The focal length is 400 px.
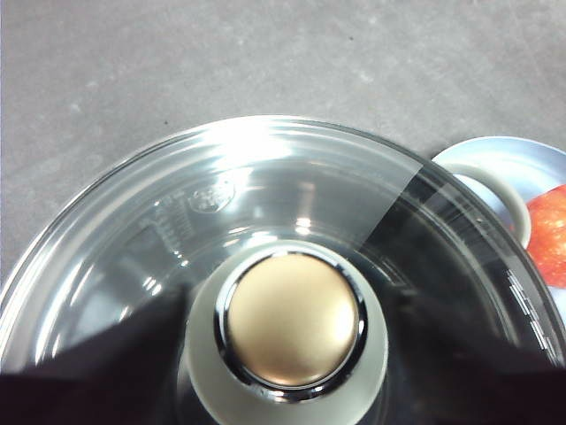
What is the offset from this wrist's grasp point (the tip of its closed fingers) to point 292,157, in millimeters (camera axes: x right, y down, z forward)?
(1, -61, 103)

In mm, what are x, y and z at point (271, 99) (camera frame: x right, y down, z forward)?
(-18, -115, 408)

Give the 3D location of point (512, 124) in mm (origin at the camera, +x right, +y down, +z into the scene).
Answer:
(225, -90, 408)

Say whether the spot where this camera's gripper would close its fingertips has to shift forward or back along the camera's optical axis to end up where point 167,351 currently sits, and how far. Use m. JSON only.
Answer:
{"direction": "back", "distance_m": 0.034}

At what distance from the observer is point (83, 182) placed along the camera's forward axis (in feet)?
1.166

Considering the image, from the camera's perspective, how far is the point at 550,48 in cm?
46.4

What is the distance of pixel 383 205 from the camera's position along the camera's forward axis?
22.5 centimetres

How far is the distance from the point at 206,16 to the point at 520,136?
1.185 ft

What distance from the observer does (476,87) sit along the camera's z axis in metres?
0.429

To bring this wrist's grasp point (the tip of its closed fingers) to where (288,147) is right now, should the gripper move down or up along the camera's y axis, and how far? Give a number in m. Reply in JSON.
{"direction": "up", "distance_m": 0.066}

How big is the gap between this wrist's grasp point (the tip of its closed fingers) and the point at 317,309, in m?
0.009

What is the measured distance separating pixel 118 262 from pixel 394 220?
150 mm

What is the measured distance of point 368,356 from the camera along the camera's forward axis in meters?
0.086

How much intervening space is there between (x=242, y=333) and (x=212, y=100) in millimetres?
341

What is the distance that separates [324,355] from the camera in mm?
110

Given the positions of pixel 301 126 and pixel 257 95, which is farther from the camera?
pixel 257 95

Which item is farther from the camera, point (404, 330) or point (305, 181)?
point (305, 181)

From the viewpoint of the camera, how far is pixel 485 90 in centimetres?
42.8

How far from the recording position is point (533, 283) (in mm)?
188

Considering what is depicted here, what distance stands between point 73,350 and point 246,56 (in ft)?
1.332

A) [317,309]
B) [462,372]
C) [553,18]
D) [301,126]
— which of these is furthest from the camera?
[553,18]

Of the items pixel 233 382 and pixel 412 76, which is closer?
pixel 233 382

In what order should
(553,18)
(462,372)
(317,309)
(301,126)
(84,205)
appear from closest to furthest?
(462,372) < (317,309) < (84,205) < (301,126) < (553,18)

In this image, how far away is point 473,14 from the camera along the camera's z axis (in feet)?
1.583

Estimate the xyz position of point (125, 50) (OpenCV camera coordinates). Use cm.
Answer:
(-17.5, -17.4, 43.0)

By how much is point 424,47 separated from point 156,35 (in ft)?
0.976
